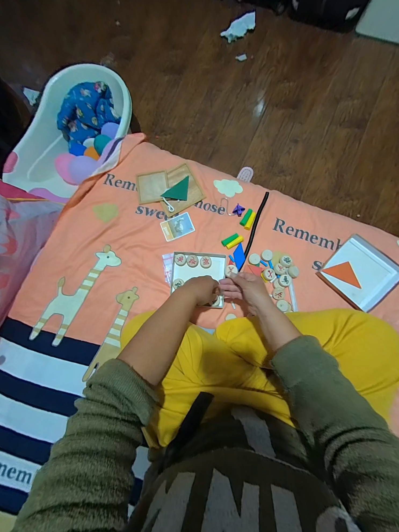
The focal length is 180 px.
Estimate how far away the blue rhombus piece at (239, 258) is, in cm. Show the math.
Edge pixels: (240, 243), (238, 271)
Actual span: about 8.9 cm
Span in the image = sqrt((240 - 238)^2 + (271 - 243)^2) = 28 px
Depth = focal length * actual span / span in the image = 180 * 8.9 / 28 = 57.2 cm
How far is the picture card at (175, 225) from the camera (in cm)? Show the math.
Edge pixels: (163, 233), (192, 221)
Actual span: about 10.3 cm
Span in the image = sqrt((192 - 163)^2 + (233 - 221)^2) = 31 px
Depth = focal length * actual span / span in the image = 180 * 10.3 / 31 = 59.8 cm
